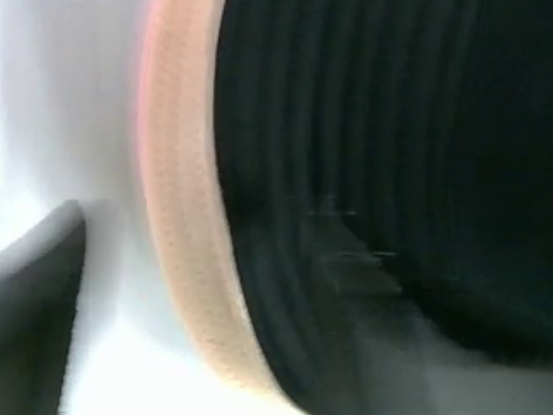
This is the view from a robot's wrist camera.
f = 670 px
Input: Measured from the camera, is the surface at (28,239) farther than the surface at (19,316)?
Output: Yes
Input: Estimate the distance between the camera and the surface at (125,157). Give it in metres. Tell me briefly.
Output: The depth of the surface at (125,157) is 0.260 m.
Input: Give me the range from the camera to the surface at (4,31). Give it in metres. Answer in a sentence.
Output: The distance from the camera to the surface at (4,31) is 0.225 m.
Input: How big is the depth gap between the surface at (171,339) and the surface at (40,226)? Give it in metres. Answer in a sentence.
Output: Seen from the camera, the surface at (171,339) lies further off than the surface at (40,226) by about 0.039 m.
